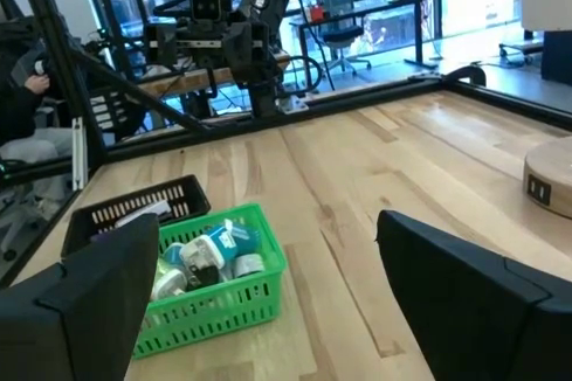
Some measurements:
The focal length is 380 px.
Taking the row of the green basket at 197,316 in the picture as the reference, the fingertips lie above it.
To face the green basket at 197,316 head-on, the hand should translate 0.04m to the left and 0.15m down.
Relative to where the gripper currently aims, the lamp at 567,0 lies 0.24m to the right and 0.07m up.
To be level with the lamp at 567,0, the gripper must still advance 0.22m.
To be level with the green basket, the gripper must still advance 0.14m.
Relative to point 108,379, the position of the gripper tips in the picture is higher.
